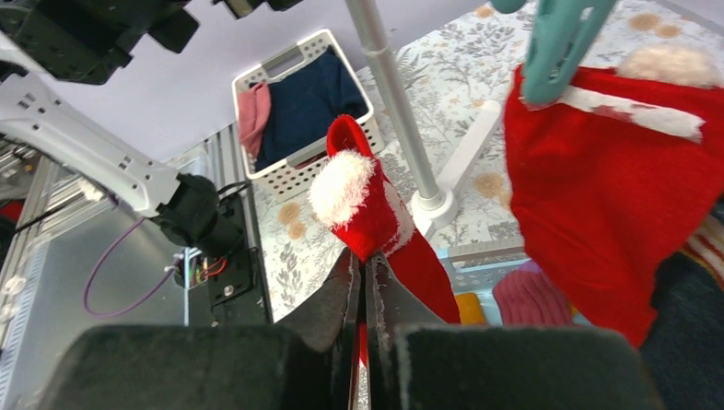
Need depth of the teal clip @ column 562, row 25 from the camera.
116 millimeters
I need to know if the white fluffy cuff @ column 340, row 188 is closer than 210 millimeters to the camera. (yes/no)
yes
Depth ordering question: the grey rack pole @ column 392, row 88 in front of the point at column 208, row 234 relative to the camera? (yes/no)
yes
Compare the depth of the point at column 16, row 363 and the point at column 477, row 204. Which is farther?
the point at column 16, row 363
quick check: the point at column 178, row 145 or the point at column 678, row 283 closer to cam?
the point at column 678, row 283
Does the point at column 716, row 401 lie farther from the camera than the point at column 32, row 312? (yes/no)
no
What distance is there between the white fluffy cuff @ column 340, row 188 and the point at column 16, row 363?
831 millimeters
